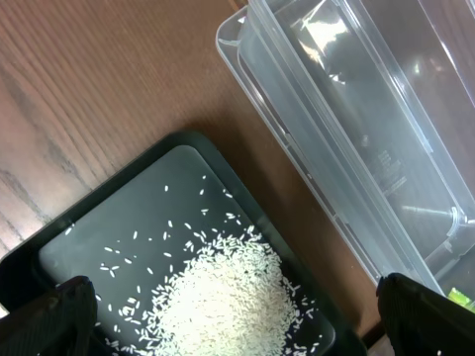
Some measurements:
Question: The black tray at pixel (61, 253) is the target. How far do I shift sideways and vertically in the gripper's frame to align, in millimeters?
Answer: 145 millimeters to the left; 103 millimeters down

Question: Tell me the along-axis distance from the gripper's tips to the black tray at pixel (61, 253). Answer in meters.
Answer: 0.142 meters

